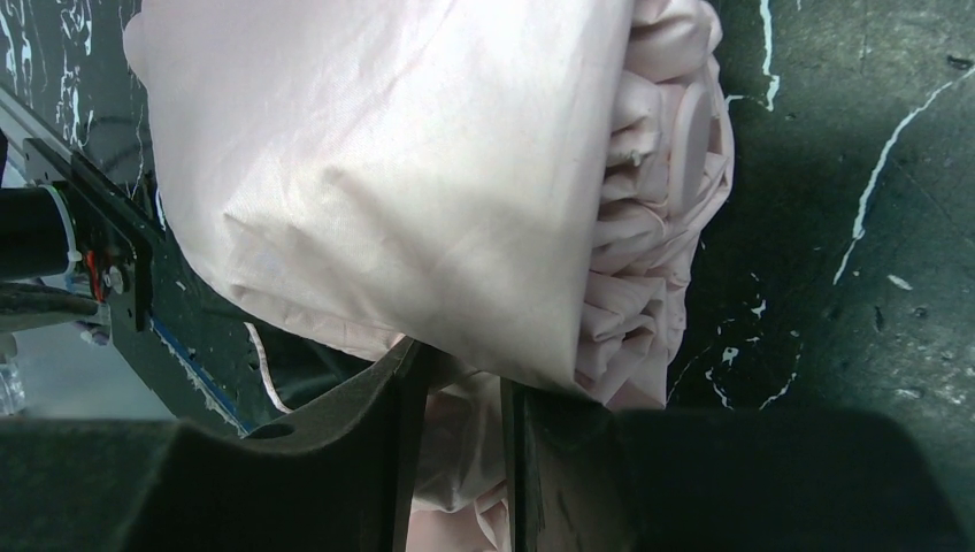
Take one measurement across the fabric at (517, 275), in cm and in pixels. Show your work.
Real size ≈ 11.2 cm
Edge pixels: (200, 275), (689, 275)
Apparent size = 689 − 200 = 489 px
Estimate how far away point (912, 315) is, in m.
0.098
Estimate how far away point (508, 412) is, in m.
0.116
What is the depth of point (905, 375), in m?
0.100
